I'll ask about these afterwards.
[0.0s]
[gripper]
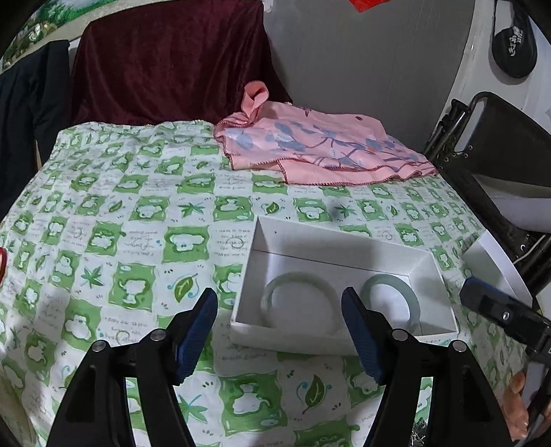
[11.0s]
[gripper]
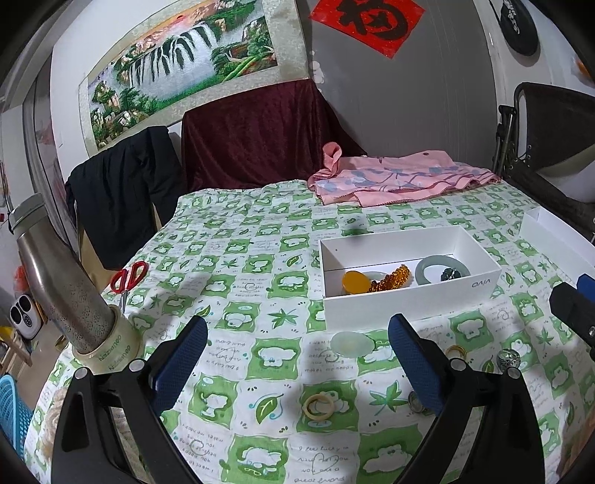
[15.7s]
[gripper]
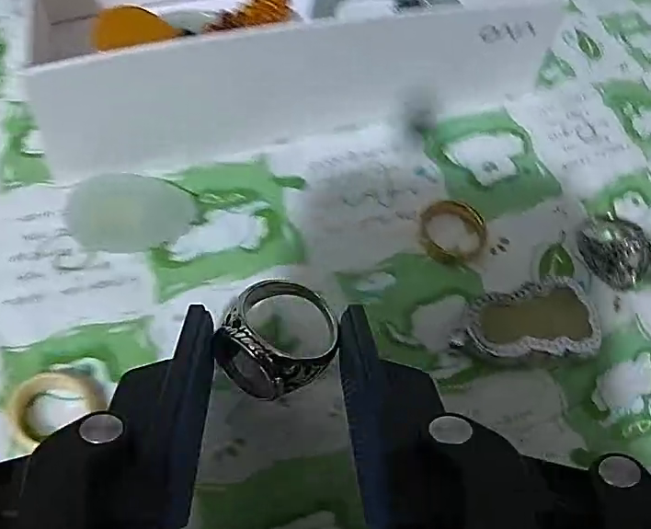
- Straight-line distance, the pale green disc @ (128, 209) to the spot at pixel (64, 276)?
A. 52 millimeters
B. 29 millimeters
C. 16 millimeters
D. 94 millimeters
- B
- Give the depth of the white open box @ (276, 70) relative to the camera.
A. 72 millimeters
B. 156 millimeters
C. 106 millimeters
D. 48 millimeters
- B
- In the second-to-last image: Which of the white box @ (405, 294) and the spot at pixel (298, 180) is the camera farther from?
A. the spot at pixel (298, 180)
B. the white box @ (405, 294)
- A
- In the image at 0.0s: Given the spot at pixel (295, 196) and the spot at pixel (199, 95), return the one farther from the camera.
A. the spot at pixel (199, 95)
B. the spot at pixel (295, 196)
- A
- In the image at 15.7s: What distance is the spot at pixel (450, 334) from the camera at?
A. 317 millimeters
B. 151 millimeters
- B
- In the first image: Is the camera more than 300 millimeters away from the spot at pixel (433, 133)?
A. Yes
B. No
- A
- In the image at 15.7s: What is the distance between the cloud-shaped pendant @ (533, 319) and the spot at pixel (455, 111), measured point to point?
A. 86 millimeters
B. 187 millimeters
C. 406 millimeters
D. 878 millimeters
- A
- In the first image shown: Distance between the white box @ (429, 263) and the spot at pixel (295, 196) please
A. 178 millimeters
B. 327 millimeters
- A
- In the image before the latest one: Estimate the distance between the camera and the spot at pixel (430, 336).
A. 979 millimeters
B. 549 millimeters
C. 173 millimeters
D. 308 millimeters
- C
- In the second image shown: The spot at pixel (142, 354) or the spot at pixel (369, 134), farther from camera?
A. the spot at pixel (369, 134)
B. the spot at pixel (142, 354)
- A
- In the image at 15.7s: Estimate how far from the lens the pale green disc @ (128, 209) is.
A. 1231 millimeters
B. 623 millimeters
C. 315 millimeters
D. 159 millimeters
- D
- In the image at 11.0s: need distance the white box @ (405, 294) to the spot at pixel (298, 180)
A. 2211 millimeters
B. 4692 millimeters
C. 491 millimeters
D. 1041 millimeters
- C
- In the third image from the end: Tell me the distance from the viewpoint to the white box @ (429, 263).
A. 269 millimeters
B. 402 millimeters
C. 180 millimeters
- C
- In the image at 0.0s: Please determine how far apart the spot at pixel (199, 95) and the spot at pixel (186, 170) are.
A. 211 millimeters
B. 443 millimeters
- A
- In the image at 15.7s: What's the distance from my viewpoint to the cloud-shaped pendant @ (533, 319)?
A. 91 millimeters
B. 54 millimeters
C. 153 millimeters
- C
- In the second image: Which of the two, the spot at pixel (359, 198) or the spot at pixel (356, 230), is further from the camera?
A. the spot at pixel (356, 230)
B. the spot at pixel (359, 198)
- B
